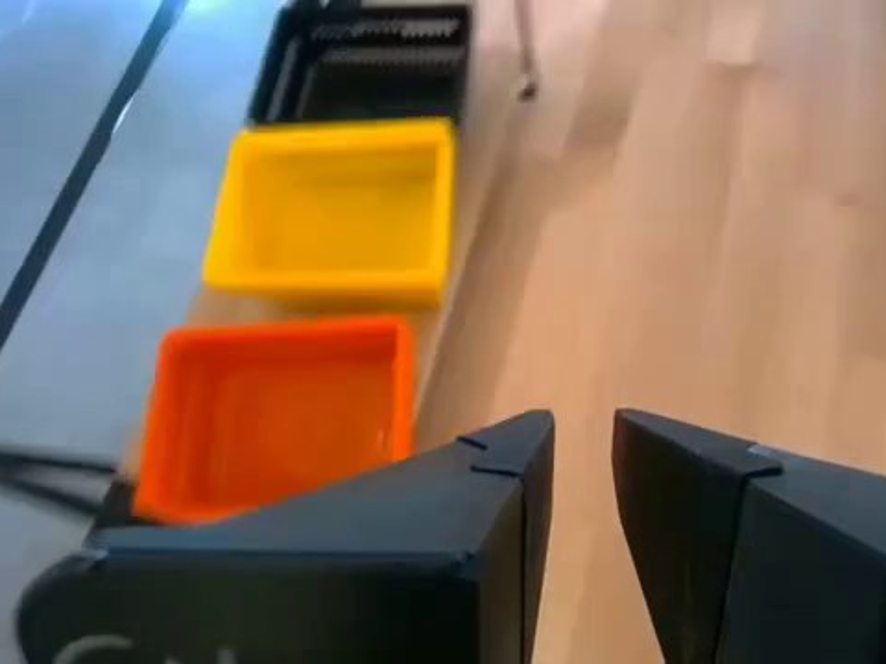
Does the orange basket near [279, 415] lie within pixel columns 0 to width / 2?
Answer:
yes
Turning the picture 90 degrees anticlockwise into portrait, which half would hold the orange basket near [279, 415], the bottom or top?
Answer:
bottom
